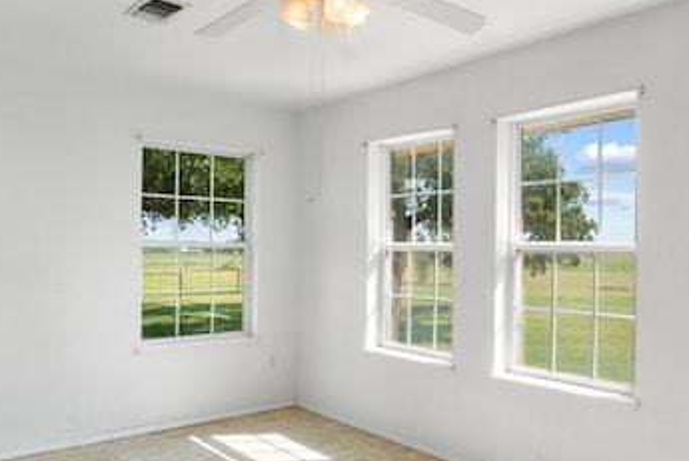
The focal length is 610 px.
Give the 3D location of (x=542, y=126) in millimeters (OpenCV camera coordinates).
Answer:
(1218, -636, 3602)

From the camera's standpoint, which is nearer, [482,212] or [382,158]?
[482,212]

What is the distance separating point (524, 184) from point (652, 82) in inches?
41.0

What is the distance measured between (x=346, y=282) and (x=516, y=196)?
1804 millimetres

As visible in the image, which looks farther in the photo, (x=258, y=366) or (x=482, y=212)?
(x=258, y=366)

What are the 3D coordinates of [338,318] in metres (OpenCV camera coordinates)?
(-0.02, 0.73, 5.14)

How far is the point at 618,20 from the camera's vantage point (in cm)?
300

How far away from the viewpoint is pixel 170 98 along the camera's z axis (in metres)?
5.08

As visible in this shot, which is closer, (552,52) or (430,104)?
(552,52)

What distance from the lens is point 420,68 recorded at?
13.5 feet

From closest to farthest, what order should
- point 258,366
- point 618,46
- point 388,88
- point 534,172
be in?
point 618,46 → point 534,172 → point 388,88 → point 258,366

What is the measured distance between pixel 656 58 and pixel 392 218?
242 cm

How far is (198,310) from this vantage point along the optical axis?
17.5ft

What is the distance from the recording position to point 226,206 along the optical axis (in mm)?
5459

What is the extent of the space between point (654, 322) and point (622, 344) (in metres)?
0.35

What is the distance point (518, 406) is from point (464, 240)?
1.11 m

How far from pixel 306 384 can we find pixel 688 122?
153 inches

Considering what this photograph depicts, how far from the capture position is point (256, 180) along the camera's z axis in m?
5.48

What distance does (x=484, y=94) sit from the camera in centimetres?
380

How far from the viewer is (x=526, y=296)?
12.0ft

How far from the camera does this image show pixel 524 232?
146 inches

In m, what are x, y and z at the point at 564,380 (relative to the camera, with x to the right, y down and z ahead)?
(1.28, 0.87, 3.37)

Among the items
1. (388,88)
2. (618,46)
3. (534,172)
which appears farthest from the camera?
(388,88)
